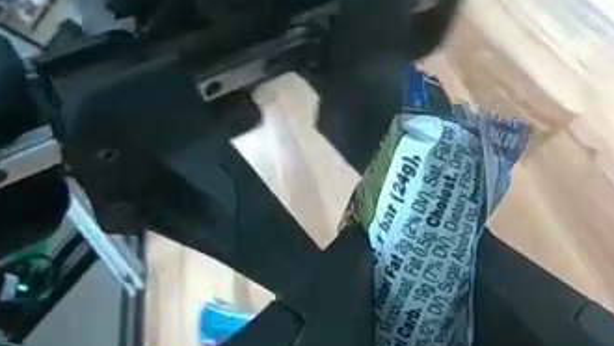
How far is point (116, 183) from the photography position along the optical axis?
16.0cm

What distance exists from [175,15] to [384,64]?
5.9cm

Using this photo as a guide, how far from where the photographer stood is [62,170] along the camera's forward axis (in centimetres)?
17.0

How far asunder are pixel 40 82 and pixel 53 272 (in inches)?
26.61

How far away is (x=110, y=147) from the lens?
149 mm

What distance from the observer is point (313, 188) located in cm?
45.9

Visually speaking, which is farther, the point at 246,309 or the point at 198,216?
the point at 246,309

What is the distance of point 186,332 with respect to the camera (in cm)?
50.7

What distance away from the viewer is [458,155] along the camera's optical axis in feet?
0.29

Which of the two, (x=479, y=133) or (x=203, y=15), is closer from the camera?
(x=479, y=133)

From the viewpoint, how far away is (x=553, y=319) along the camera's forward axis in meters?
0.07

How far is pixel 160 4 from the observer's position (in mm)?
166

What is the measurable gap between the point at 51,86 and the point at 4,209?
0.124ft

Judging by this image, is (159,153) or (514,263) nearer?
(514,263)

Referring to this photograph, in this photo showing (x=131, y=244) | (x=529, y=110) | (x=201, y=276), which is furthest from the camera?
(x=131, y=244)

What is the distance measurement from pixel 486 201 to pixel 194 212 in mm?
88

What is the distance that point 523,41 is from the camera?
0.35 meters

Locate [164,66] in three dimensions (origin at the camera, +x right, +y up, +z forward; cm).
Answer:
(-3.4, 2.6, 14.5)

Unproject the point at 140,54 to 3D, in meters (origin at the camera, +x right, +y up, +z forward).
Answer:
(-0.043, 0.031, 0.160)

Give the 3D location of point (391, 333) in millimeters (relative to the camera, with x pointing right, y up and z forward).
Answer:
(13, -25, 95)

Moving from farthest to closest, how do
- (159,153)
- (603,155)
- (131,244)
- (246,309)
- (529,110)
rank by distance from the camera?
(131,244)
(246,309)
(529,110)
(603,155)
(159,153)

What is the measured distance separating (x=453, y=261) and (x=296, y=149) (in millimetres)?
412

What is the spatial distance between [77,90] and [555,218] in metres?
0.23
